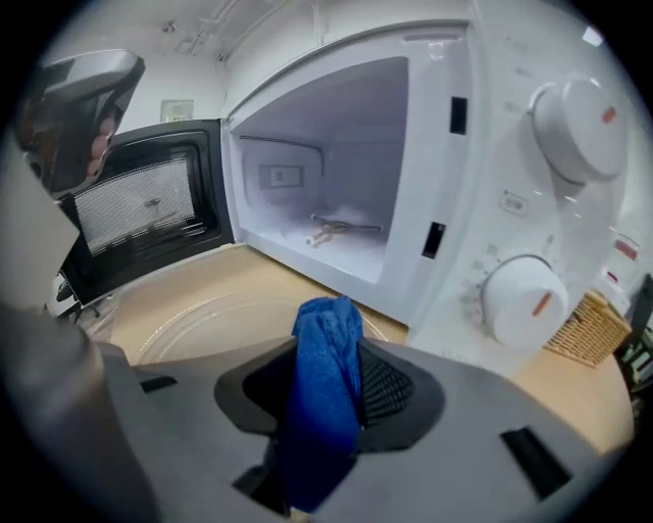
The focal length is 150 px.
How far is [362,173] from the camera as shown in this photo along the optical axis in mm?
350

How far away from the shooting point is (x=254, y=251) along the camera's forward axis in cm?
28.3

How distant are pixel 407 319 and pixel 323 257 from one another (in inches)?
4.27

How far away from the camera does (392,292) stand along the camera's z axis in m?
0.124

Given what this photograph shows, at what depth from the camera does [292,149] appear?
310mm

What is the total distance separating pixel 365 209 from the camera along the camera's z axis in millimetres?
379

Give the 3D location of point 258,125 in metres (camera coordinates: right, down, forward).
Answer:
(-0.109, -0.210, 0.183)

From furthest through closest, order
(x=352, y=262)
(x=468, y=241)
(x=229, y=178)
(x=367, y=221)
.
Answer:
(x=367, y=221), (x=229, y=178), (x=352, y=262), (x=468, y=241)

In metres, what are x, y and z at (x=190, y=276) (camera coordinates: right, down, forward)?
(-0.226, 0.026, 0.202)

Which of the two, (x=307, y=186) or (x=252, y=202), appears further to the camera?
(x=307, y=186)

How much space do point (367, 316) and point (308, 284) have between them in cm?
8.8

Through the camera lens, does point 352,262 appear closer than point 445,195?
No

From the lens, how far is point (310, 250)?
0.646ft

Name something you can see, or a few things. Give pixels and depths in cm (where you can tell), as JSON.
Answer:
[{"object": "bunched blue cloth", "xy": [324, 393], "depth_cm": 7.6}, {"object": "clear glass turntable plate", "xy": [205, 320]}, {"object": "roller ring", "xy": [342, 230]}]

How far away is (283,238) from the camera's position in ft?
0.781

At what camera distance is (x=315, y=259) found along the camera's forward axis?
17.6cm

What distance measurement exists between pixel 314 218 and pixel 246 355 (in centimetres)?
32.4

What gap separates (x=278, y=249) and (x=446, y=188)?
0.672 feet
